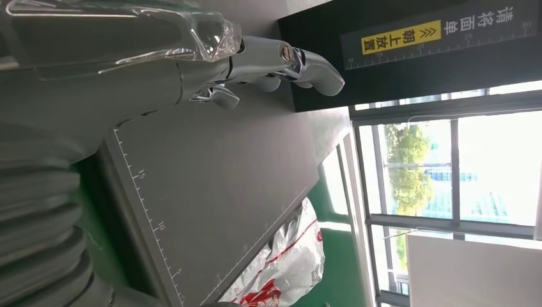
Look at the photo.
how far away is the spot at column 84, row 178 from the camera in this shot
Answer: 17.9 cm
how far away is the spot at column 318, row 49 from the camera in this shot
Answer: 33.2 cm
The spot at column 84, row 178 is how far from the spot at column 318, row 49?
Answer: 27.5 cm
